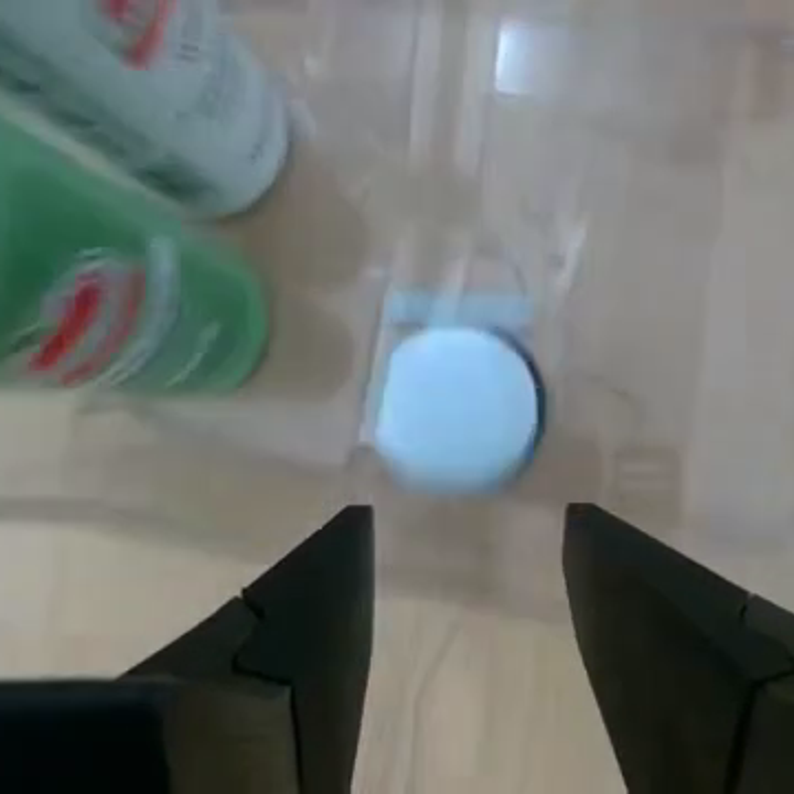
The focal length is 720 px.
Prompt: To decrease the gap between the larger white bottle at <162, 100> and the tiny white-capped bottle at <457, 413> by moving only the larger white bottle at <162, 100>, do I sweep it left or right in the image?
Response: right

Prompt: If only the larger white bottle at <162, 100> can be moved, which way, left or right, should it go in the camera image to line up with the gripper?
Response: right

